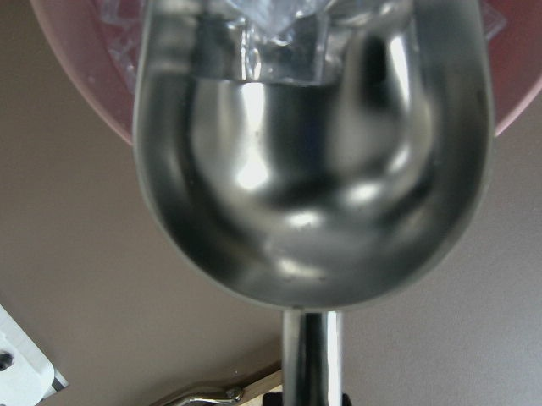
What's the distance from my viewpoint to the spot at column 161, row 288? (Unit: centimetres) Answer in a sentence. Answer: I'd estimate 26.6 centimeters.
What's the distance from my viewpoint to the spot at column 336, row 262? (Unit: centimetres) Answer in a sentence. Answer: I'd estimate 10.2 centimeters.
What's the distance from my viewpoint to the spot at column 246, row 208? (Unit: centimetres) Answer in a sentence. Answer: I'd estimate 10.6 centimeters.
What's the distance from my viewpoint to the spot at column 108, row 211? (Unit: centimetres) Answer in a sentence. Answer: I'd estimate 25.0 centimeters.
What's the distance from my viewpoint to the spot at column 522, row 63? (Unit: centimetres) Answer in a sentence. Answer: I'd estimate 14.5 centimeters.
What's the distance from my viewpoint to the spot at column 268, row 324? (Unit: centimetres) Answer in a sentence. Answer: I'd estimate 27.4 centimeters.
